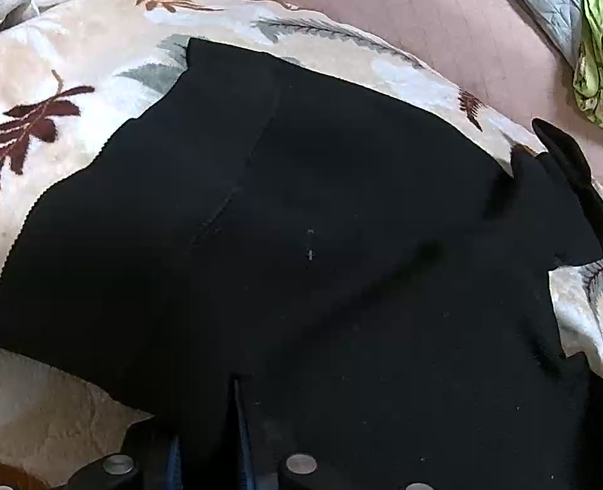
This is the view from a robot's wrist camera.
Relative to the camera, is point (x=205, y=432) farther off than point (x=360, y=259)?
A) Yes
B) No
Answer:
B)
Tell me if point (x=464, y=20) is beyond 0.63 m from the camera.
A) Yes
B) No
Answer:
B)
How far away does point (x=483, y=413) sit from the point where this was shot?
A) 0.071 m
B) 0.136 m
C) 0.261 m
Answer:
B)
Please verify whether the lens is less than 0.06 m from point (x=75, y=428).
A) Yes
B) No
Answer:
B)
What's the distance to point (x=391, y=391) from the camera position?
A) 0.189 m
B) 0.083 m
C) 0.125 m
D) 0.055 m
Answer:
C)
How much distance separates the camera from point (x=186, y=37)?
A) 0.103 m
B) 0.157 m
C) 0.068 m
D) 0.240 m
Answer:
D)
